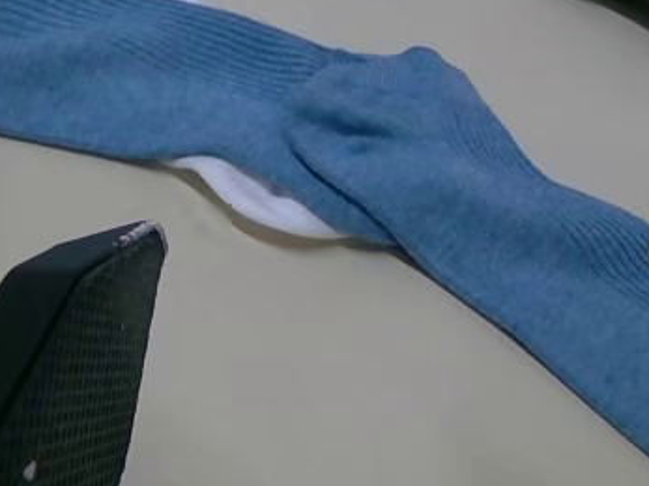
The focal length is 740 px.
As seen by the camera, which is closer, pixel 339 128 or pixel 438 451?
pixel 438 451

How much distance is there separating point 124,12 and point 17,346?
209mm

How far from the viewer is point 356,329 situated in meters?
0.196

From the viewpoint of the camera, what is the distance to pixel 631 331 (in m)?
0.210

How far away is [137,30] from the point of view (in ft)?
0.802

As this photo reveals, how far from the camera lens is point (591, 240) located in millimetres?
227

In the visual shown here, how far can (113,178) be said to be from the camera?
0.215 m

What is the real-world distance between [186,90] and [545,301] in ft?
0.432

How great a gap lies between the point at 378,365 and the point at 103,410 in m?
0.114

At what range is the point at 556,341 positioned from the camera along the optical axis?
20.3 cm

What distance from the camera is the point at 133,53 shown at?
240mm

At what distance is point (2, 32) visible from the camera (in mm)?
236

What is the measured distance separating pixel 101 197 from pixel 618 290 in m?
0.154

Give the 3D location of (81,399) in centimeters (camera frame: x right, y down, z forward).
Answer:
(-2.4, 1.5, 7.5)

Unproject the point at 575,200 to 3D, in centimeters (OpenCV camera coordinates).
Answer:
(8.2, -1.4, 23.6)

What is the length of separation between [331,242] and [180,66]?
84 millimetres

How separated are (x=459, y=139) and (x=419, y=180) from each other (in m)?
0.033

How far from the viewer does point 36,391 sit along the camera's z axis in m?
0.065

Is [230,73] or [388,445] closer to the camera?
[388,445]

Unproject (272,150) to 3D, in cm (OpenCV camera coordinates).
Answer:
(-1.6, -2.8, 21.9)

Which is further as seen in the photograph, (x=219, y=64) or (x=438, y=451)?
(x=219, y=64)
